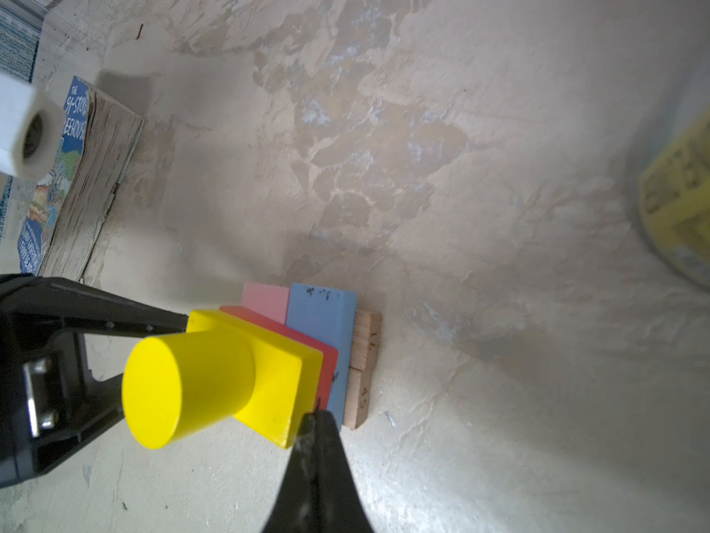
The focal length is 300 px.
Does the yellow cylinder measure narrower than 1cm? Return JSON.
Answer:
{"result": false}
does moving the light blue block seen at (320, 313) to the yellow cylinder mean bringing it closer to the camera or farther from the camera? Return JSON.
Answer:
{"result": "closer"}
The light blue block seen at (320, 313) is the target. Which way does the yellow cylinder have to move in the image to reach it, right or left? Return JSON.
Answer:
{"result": "right"}
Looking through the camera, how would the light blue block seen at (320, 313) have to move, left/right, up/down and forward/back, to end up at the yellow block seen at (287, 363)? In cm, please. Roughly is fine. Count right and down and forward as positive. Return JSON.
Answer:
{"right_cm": -1, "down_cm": 1, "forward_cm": -3}
